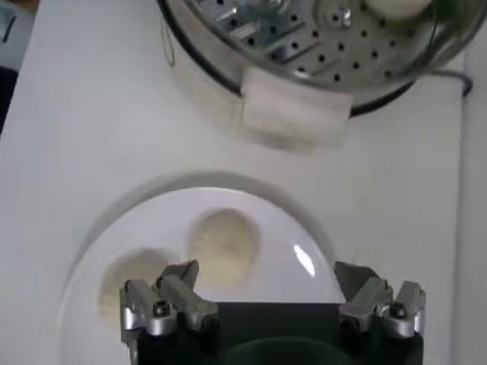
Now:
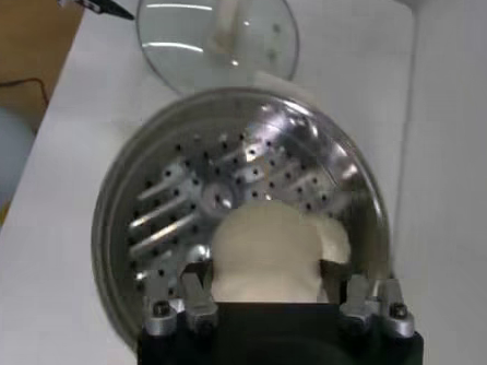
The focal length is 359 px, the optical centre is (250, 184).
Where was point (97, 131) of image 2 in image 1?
out of view
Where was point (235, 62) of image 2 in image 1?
out of view
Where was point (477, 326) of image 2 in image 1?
out of view
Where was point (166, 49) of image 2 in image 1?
out of view
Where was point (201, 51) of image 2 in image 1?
out of view
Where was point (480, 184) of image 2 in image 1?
out of view
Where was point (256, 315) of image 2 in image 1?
on the gripper
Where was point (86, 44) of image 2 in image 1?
out of view
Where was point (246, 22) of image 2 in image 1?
out of view
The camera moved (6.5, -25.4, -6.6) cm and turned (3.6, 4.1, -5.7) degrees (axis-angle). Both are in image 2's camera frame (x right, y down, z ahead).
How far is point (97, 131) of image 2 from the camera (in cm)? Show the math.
Same point in image 1: out of view, so can't triangulate
Depth by eye ≈ 52.9 cm
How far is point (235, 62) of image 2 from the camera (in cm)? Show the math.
Same point in image 1: out of view, so can't triangulate
Depth by eye ≈ 60.1 cm
